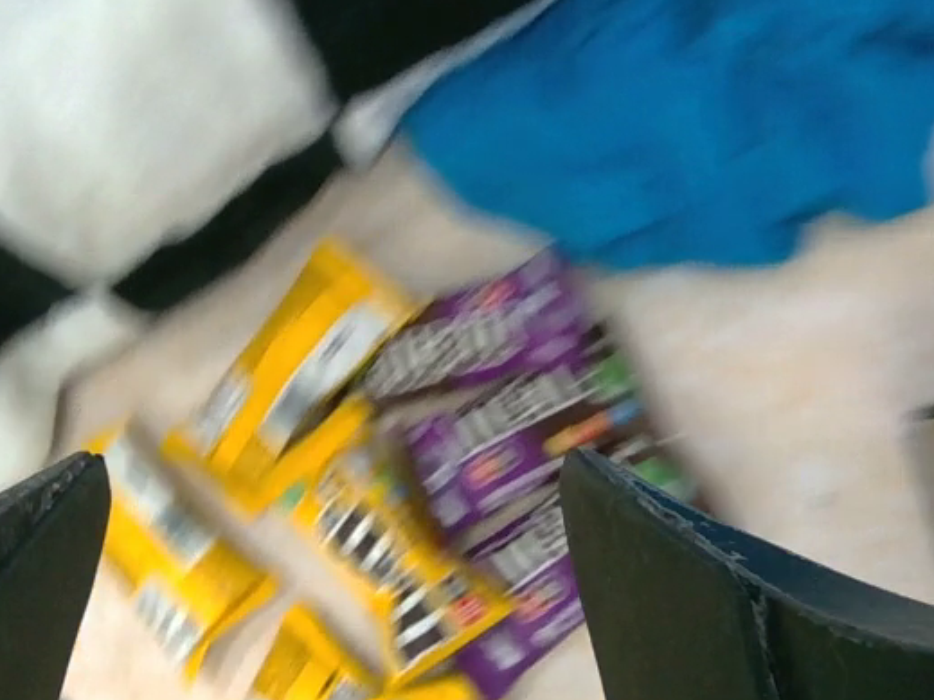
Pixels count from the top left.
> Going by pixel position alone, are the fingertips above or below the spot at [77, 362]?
Below.
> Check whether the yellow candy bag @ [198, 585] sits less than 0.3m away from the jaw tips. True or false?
True.
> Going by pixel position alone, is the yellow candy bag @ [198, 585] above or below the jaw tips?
Below.
